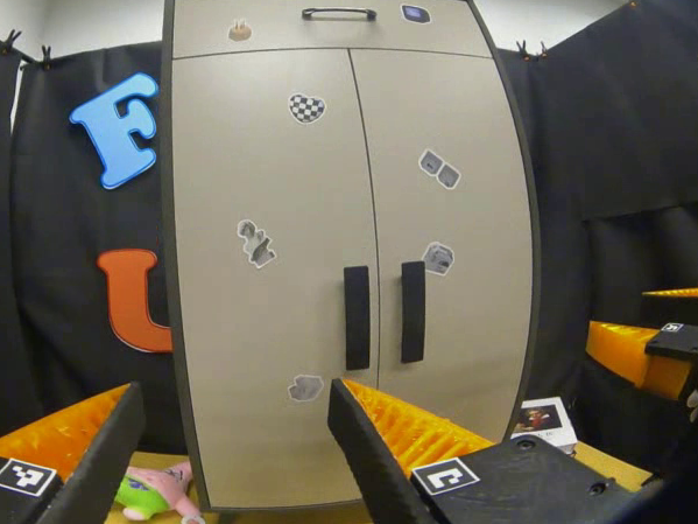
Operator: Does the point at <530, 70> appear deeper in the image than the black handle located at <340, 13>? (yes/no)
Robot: yes
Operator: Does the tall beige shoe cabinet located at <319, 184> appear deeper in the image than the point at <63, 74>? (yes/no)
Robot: no
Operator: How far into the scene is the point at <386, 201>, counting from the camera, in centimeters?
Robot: 48.5 cm from the camera.
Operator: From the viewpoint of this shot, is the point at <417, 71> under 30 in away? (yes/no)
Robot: yes
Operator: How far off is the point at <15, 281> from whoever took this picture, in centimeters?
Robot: That's 66.9 cm.
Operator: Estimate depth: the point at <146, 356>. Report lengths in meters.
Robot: I'd say 0.795 m.
